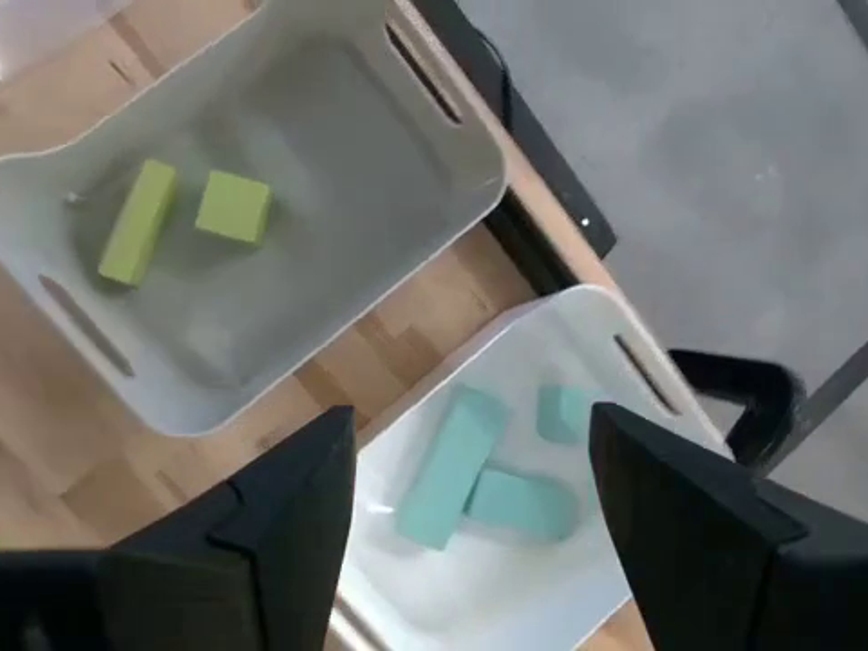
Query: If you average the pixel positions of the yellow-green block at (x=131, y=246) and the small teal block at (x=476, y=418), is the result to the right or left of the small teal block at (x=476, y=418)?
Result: left
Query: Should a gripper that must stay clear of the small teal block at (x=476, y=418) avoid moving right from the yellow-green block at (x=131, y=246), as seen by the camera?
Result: yes
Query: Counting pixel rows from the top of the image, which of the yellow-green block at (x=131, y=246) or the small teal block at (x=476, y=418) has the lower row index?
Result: the yellow-green block
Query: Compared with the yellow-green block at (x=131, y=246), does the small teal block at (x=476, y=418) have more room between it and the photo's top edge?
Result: yes
